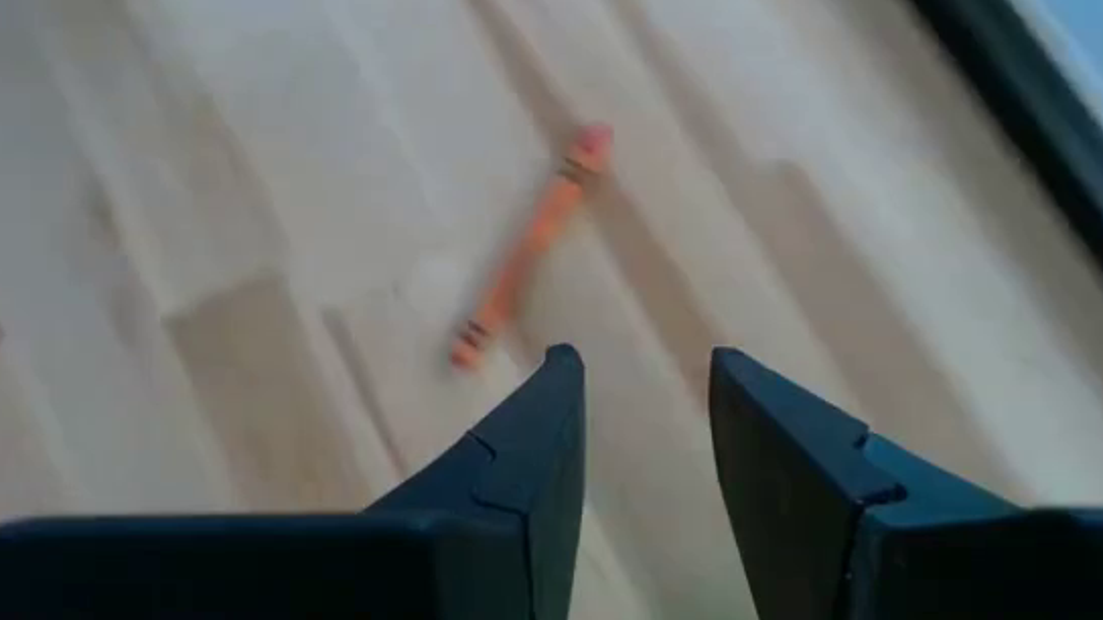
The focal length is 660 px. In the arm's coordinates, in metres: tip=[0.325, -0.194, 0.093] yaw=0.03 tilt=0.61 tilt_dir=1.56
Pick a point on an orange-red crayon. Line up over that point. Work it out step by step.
Orange-red crayon: pixel (584, 163)
Going straight down, the gripper lands at: (618, 401)
Error right in the picture ≈ -0.012 m
Error up in the picture ≈ 0.077 m
Picture right, in the arm's axes = (cos(yaw), sin(yaw)) = (cos(0.03), sin(0.03)) = (1.000, 0.030)
Picture up, in the arm's axes = (-sin(yaw), cos(yaw)) = (-0.030, 1.000)
Move = error right × picture right + error up × picture up = -0.012 × (1.000, 0.030) + 0.077 × (-0.030, 1.000) = (-0.014, 0.077) m
Goal = tip + move = (0.325, -0.194) + (-0.014, 0.077) = (0.311, -0.117) m
Length of the move = √((-0.014)² + 0.077²) = 0.078 m
Lined up to begin with (within 0.02 m)? 0.078 ≥ 0.02, so no
